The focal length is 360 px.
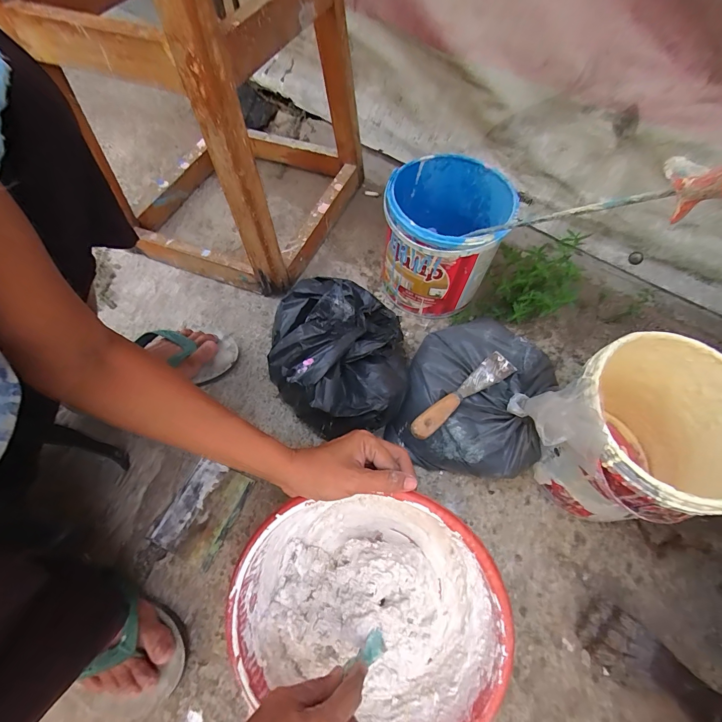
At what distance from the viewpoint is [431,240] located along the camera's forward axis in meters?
0.48

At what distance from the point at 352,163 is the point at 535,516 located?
71.0 centimetres

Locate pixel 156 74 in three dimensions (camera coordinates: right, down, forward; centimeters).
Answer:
(-21.9, -30.8, 38.4)

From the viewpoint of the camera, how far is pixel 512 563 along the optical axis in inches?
18.05

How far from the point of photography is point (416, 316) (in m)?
0.64

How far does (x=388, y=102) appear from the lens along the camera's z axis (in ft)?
2.46

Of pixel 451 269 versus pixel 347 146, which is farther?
pixel 347 146

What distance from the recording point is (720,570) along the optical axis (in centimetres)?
45.1

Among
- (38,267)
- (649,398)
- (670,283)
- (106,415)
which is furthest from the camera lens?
(670,283)

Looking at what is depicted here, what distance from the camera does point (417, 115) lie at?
730 millimetres

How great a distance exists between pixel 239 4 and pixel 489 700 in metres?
1.27

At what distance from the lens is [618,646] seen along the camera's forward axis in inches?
14.47

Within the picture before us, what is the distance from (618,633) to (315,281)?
54.3 cm

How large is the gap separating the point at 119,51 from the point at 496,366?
0.57 meters

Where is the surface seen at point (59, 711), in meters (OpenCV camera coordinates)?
(-0.324, 0.377, 0.385)

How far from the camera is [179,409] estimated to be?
1.057ft

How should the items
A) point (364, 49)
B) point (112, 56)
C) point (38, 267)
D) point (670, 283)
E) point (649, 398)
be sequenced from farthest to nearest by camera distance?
1. point (364, 49)
2. point (670, 283)
3. point (649, 398)
4. point (112, 56)
5. point (38, 267)

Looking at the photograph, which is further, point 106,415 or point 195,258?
point 195,258

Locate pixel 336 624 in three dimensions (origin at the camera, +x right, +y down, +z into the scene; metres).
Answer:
(-0.026, 0.276, 0.374)

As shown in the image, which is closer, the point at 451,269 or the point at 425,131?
the point at 451,269

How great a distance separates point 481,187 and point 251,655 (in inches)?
26.55

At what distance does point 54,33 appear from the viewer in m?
0.39

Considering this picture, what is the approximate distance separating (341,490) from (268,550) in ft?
0.43
